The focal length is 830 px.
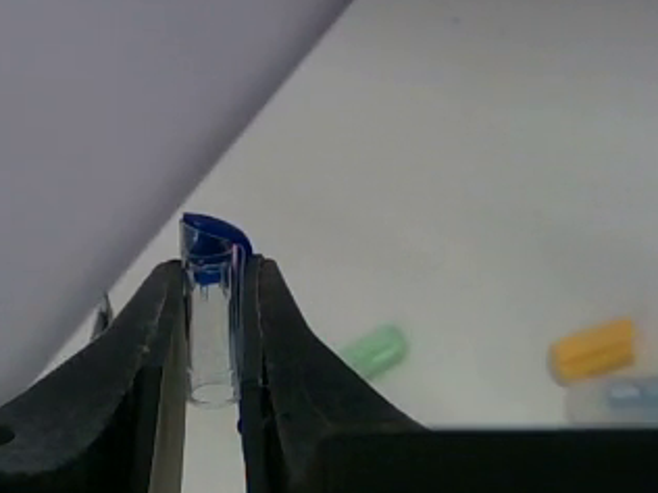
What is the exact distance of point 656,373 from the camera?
1.437 ft

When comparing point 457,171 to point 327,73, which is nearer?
point 457,171

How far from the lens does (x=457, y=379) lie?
0.491 meters

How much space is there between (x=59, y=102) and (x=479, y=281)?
35.7cm

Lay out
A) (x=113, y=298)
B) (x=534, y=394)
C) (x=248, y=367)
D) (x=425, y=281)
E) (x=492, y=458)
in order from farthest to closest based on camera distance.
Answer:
(x=113, y=298) > (x=425, y=281) > (x=534, y=394) > (x=248, y=367) > (x=492, y=458)

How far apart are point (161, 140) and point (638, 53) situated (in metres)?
0.386

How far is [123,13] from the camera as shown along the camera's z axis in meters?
0.648

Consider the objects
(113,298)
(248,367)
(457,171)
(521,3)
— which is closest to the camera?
(248,367)

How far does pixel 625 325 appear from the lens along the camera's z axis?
0.444 m

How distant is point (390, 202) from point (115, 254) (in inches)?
10.50

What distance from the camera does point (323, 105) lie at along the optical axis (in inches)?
27.49

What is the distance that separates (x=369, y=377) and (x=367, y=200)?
0.486ft

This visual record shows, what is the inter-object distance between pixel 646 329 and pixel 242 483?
0.827 feet

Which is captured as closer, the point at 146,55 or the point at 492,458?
the point at 492,458

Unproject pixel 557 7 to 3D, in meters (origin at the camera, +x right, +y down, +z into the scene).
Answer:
(0.172, -0.182, 0.629)

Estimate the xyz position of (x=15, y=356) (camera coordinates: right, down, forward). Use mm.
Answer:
(-268, 95, 690)

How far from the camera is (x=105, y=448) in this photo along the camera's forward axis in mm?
70

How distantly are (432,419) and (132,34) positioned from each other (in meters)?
0.393

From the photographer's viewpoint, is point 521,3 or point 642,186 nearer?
point 642,186

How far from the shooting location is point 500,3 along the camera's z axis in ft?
2.174

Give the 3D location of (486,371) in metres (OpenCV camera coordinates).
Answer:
(0.088, 0.070, 0.486)

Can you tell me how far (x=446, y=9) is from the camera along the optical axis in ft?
2.271

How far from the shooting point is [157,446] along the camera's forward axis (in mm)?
92
